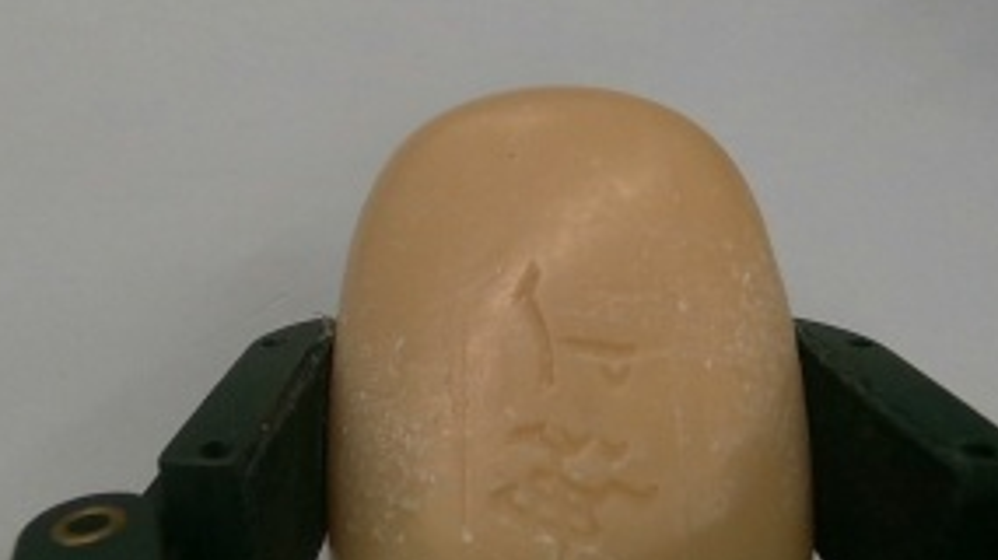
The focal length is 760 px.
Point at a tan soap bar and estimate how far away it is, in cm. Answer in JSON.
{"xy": [572, 495], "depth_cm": 7.3}
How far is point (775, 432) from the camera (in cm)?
7.9
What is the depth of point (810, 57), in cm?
22.8
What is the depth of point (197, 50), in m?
0.229
